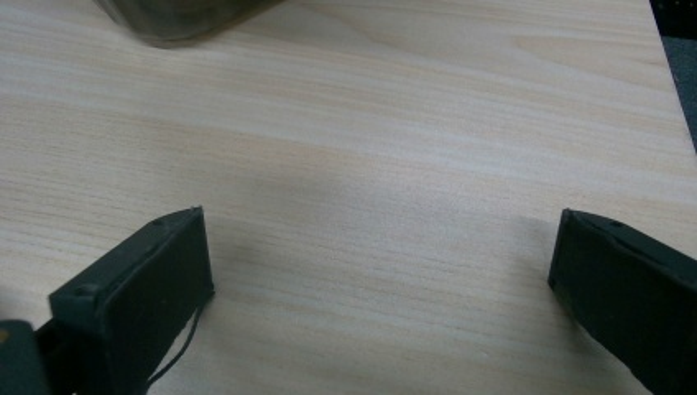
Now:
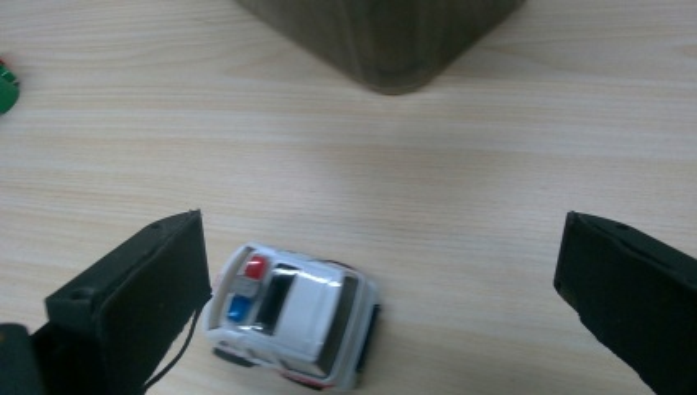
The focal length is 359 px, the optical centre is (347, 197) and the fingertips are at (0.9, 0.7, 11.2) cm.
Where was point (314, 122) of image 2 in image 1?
[41, 70]
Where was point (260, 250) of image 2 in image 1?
out of view
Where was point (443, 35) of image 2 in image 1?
out of view
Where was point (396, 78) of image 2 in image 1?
[168, 25]
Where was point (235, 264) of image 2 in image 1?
out of view
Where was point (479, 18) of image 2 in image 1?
out of view
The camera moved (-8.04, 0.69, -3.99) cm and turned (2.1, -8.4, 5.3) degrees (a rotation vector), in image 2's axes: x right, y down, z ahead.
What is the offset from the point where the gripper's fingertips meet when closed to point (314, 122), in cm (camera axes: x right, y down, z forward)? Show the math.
Same point in image 1: (41, 70)
Lens distortion: small
Corrected for the turn = (41, 70) rotated by (-2.1, 8.4, -5.3) degrees = (116, 120)
Shift in x = 116 − 314 = -198 px
Pixels from centre = 116 − 347 = -231 px
Depth = (focal length × move right − pixels from centre × move ahead) ÷ shift = (359 × (-8.04) − (-231) × (-3.99)) ÷ (-198) = (-2886.36 − 921.69) ÷ (-198) = -3808.05 ÷ (-198) = 19.2 cm
Right of the camera = (x − centre x) × depth ÷ focal length = (314 − 347) × 19.2 ÷ 359 = -1.8 cm
Down from the camera = (y − centre y) × depth ÷ focal length = (122 − 197) × 19.2 ÷ 359 = -4.0 cm
Offset = (right, down, depth) − fingertips = (-1.8, -4.0, 19.2) − (0.9, 0.7, 11.2) = (-2.7, -4.7, 8.0) cm
Between the fingers? no
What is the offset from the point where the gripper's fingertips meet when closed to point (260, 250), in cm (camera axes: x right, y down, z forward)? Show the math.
Same point in image 1: out of view, so can't triangulate
Depth ≈ 11.8 cm
Right of the camera = (x − centre x) × depth ÷ focal length = (260 − 347) × 11.8 ÷ 359 = -2.9 cm
Down from the camera = (y − centre y) × depth ÷ focal length = (250 − 197) × 11.8 ÷ 359 = 1.7 cm
Offset = (right, down, depth) − fingertips = (-2.9, 1.7, 11.8) − (0.9, 0.7, 11.2) = (-3.8, 1.0, 0.6) cm
Between the fingers? maybe
